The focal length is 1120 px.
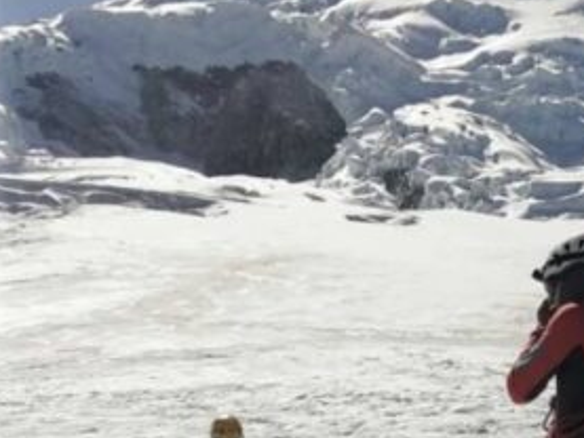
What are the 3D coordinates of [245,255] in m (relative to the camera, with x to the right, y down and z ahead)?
(-1.90, 1.60, 47.77)

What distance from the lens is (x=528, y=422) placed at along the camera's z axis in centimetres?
1556

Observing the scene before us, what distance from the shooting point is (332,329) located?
3022 centimetres

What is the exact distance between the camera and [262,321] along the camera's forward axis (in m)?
32.2

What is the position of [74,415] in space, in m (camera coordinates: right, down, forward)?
(-3.41, 3.14, 18.04)

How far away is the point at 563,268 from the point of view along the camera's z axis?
4.39 metres

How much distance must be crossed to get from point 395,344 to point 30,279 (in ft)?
61.8

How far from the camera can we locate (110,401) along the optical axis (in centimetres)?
1945

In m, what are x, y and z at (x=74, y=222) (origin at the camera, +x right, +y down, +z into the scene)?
(-11.65, 0.26, 62.67)

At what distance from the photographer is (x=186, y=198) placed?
75320 mm

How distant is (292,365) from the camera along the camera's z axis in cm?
2348

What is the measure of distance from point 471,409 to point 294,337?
12009 mm

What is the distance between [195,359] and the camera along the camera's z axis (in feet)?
83.5

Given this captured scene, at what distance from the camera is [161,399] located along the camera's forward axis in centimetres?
1938

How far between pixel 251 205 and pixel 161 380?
5358 cm

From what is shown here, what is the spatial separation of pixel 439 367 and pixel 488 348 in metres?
4.17
